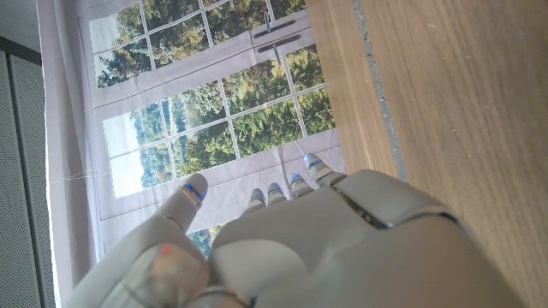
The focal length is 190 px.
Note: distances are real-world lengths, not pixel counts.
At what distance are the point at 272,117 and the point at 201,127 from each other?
21.1cm

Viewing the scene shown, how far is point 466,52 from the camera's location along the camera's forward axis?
136mm

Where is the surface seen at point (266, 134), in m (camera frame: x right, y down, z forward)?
(-0.009, -0.061, 0.540)

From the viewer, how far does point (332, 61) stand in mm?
425

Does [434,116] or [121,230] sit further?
[121,230]

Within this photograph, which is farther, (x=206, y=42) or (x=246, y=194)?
(x=206, y=42)

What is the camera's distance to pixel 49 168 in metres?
0.58

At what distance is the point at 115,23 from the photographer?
25.14 inches

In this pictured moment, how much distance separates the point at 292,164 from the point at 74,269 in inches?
26.69

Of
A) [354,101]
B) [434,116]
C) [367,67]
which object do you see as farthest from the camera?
[354,101]

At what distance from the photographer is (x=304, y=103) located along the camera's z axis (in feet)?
1.75

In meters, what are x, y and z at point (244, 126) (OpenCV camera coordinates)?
(-0.073, -0.085, 0.550)

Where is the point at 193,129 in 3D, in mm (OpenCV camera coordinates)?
(-224, -78, 566)

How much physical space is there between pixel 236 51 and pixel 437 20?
51.1 cm

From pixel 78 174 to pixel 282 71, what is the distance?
0.68 metres

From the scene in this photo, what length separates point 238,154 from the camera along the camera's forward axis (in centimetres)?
54.4

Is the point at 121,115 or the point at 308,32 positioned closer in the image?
the point at 308,32

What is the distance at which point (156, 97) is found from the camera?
23.25 inches

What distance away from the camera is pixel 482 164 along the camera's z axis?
0.469 ft

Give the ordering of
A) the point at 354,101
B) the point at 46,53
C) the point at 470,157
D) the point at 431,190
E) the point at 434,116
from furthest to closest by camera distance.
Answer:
the point at 46,53
the point at 354,101
the point at 431,190
the point at 434,116
the point at 470,157

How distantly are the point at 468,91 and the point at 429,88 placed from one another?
3.8cm

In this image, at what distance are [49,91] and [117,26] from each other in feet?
0.95

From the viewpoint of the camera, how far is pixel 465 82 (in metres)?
0.14
